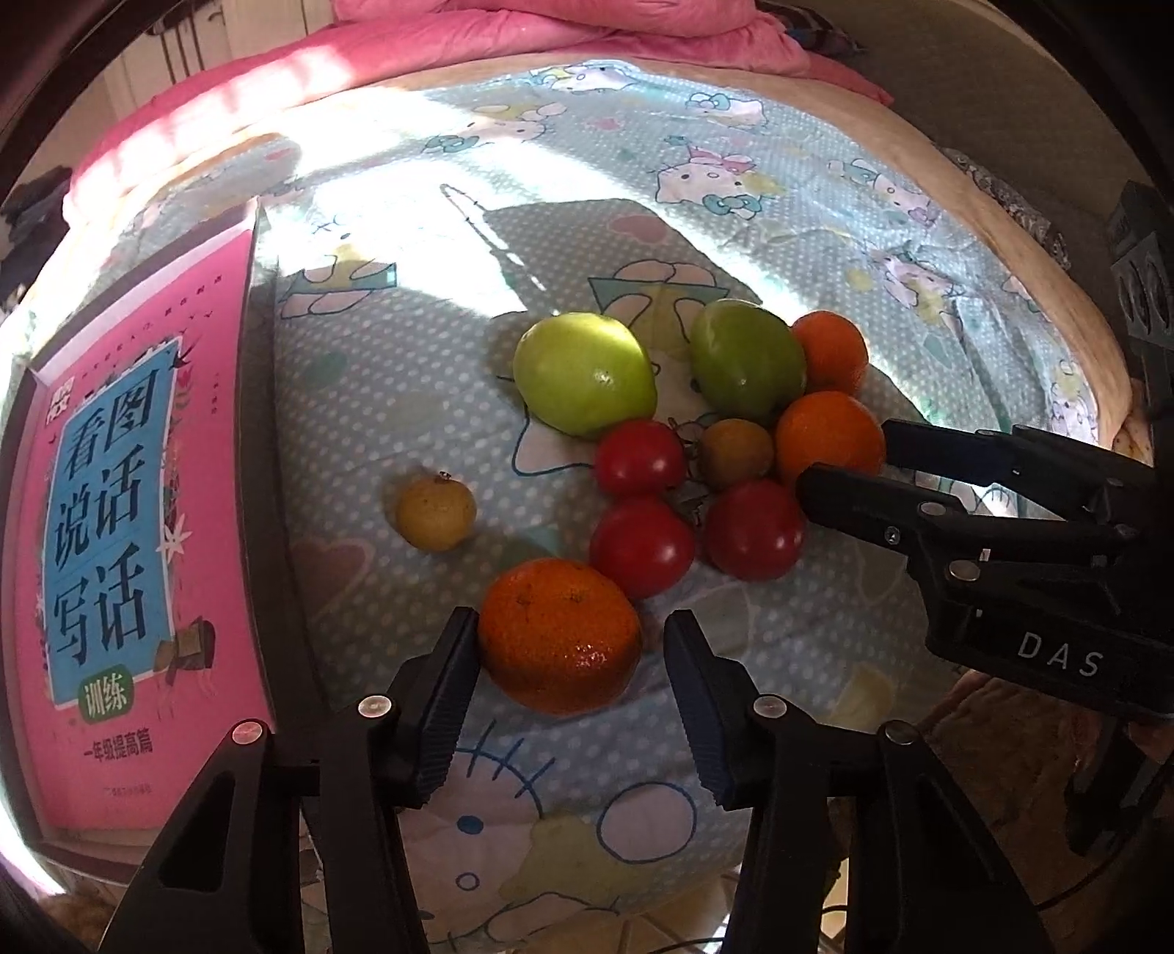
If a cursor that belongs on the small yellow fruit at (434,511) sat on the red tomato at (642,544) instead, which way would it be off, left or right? right
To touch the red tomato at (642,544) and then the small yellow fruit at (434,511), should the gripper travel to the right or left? left
